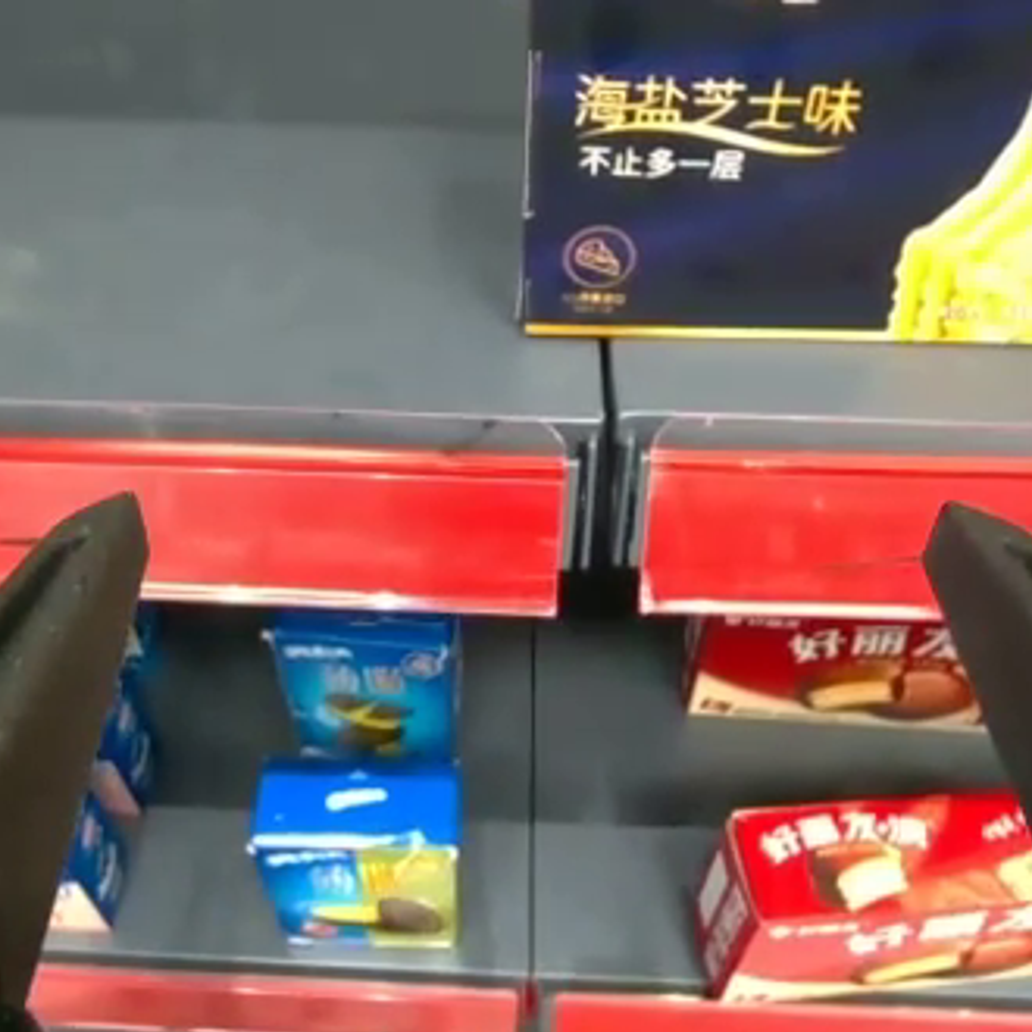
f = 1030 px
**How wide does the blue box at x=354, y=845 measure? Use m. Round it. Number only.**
0.10

